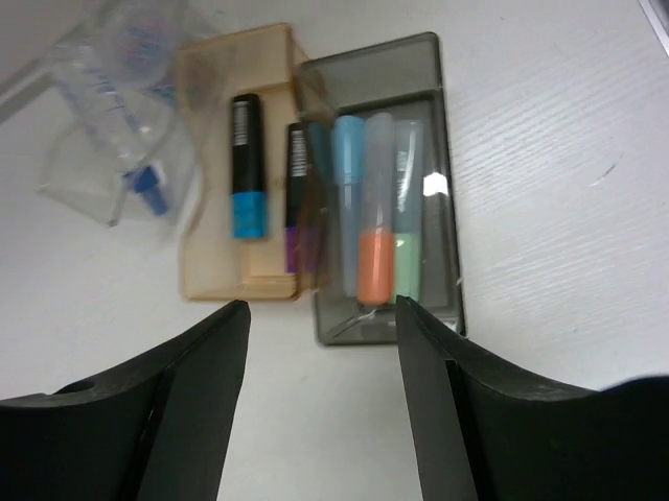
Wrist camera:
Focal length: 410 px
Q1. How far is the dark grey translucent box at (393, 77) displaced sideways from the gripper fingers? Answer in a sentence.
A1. It's 1.6 inches to the right.

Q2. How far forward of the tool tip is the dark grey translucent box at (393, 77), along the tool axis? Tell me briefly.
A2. Still 6.0 inches.

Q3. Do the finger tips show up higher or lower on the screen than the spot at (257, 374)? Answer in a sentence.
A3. The finger tips are higher in the 2D image.

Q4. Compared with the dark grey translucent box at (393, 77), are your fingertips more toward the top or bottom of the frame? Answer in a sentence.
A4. The fingertips are nearer the bottom of the frame than the dark grey translucent box at (393, 77).

